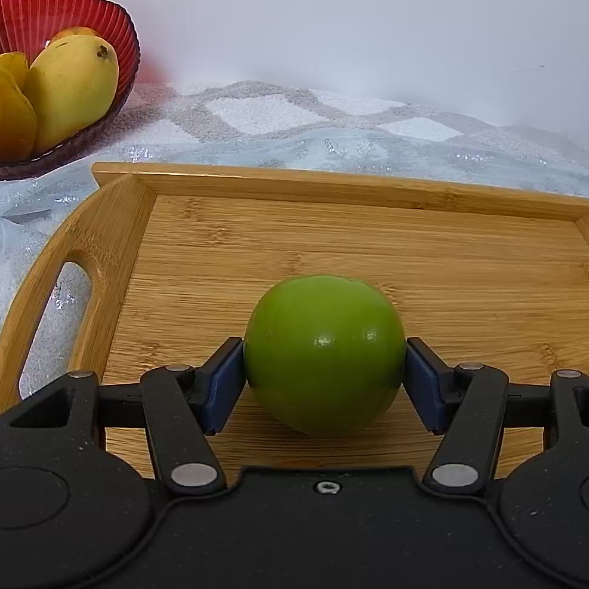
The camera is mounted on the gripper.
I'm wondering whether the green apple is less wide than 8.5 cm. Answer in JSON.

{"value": true}

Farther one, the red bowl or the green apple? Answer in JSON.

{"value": "red bowl"}

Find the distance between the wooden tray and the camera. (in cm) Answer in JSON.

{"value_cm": 24.6}

